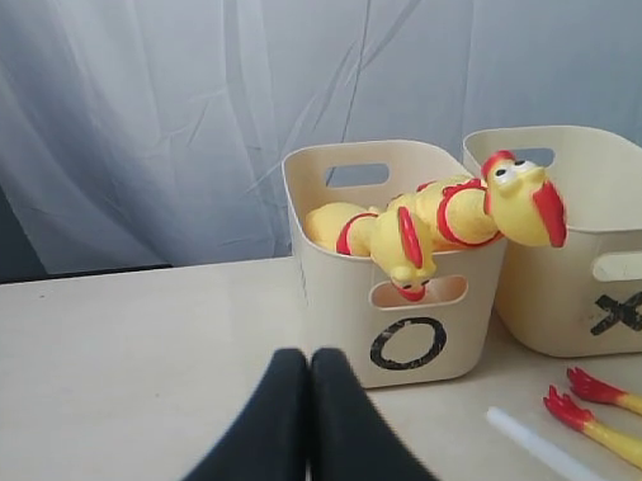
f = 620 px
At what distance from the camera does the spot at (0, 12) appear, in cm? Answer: 75.9 centimetres.
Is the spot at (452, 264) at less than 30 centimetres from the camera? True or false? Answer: False.
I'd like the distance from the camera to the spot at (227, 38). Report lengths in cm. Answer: 76.5 centimetres.
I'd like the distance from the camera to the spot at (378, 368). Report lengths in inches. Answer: 21.3 inches.
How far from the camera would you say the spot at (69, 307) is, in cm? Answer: 67.1 centimetres.
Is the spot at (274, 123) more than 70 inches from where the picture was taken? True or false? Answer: False.
